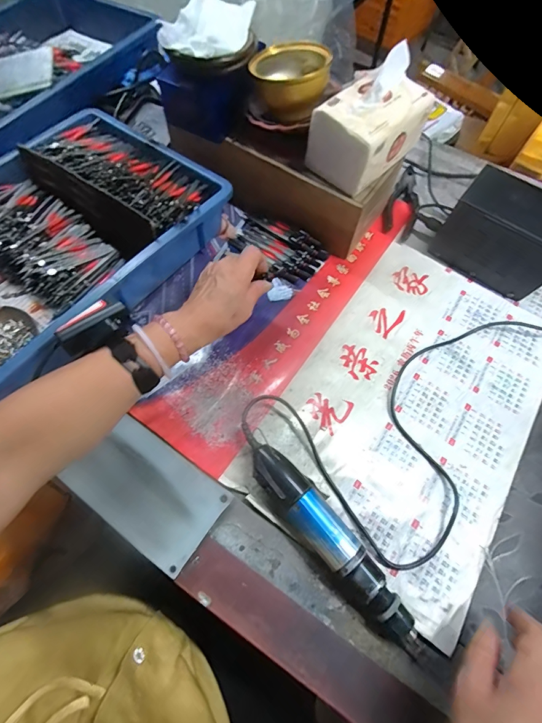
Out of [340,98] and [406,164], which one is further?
[406,164]

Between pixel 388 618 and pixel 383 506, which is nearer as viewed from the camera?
pixel 388 618

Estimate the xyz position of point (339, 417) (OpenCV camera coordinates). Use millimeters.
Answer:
(84, 68, 433)

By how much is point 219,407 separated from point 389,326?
0.846ft

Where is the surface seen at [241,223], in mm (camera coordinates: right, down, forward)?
(-47, -219, 564)

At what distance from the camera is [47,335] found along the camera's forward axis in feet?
1.214

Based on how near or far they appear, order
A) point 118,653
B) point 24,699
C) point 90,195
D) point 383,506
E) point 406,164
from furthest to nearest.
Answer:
point 406,164
point 90,195
point 383,506
point 118,653
point 24,699

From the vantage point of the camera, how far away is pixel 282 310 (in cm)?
49.7

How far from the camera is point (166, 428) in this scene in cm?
40.9

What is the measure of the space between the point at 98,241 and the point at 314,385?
0.355 meters

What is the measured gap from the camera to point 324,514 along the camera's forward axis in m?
0.347

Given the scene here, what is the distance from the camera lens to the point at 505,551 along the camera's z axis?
376 millimetres

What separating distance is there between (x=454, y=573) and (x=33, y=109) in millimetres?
839

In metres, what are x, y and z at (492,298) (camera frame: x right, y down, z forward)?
(0.327, -0.093, 0.523)

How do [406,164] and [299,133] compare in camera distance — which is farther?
[406,164]

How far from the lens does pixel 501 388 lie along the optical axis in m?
0.461

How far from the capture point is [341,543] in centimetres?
33.5

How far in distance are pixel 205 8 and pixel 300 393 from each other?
1.717 ft

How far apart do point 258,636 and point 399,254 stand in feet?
1.704

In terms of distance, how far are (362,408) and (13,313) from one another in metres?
0.461

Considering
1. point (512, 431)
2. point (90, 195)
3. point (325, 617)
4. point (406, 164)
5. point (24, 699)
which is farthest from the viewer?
point (406, 164)

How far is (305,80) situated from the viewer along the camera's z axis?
42.6 centimetres

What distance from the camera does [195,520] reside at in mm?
362
